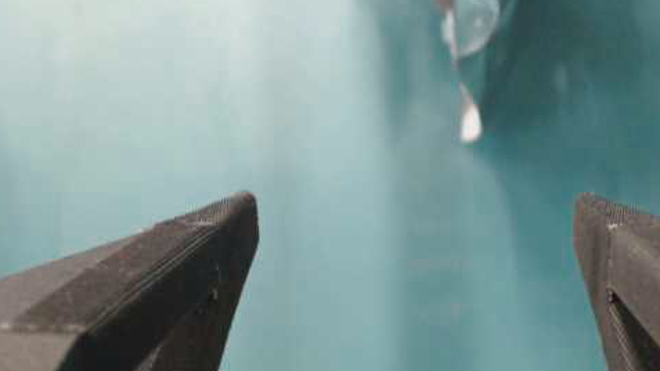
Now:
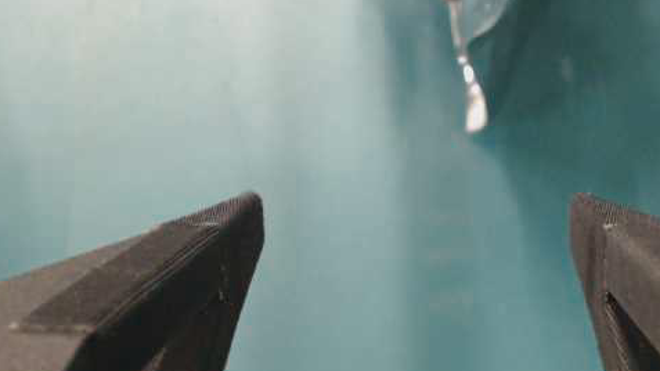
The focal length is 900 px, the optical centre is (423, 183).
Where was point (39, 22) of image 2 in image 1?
[27, 23]
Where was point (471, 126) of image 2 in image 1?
[465, 135]
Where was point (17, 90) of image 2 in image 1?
[5, 92]
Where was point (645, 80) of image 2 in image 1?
[635, 84]
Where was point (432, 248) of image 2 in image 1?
[424, 251]
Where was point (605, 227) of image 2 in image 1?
on the gripper
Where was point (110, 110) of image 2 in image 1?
[100, 112]
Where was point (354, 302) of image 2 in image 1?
[347, 305]
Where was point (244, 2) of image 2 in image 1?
[235, 3]
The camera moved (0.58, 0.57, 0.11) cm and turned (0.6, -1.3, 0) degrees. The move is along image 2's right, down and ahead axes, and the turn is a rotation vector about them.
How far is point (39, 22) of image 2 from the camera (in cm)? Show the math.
Match in image 1: (27, 23)
Lens distortion: small
With the camera's turn undone = (27, 23) rotated by (-0.6, 1.3, 0) degrees = (52, 34)
Shift in x = 52 - 39 = 13 px
Pixels from centre = 52 - 423 = -371 px
Depth = (focal length * move right - pixels from centre * move ahead) / shift = (900 * 0.58 - (-371) * 0.11) / 13 = (522 - (-40.81)) / 13 = 562.81 / 13 = 43.3 cm
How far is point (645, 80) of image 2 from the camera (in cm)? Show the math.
Match in image 1: (635, 84)
Lens distortion: small
With the camera's turn undone = (635, 84) rotated by (-0.6, 1.3, 0) degrees = (656, 93)
Shift in y = 93 - 80 = 13 px
Pixels from centre = 93 - 183 = -90 px
Depth = (focal length * move down - pixels from centre * move ahead) / shift = (900 * 0.57 - (-90) * 0.11) / 13 = (513 - (-9.9)) / 13 = 522.9 / 13 = 40.2 cm
